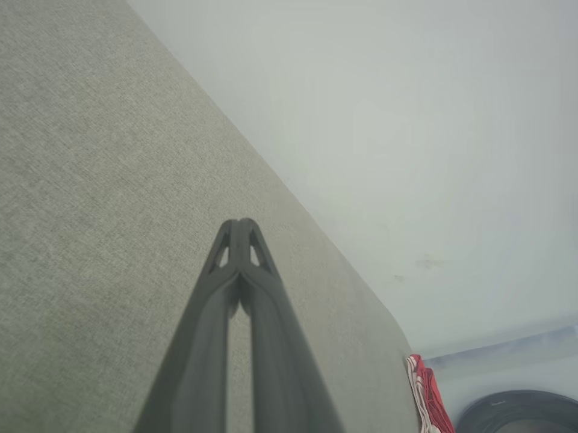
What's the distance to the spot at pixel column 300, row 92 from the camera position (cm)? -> The spot at pixel column 300, row 92 sits about 60.3 cm away.
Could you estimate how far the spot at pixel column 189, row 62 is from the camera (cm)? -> Around 56.2 cm.
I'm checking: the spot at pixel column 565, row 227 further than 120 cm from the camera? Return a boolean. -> False
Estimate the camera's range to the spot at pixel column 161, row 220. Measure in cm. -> Close to 21.3 cm.
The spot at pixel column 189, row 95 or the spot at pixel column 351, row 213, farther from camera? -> The spot at pixel column 351, row 213 is deeper.
